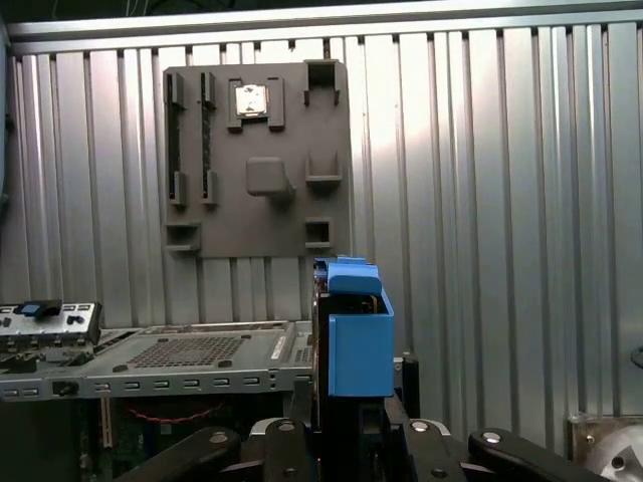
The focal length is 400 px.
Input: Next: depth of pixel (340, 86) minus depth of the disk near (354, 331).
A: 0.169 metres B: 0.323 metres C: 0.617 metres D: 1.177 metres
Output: B: 0.323 metres
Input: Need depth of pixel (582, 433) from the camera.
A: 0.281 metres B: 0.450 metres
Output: B: 0.450 metres
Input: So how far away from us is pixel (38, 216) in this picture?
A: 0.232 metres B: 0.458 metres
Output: B: 0.458 metres
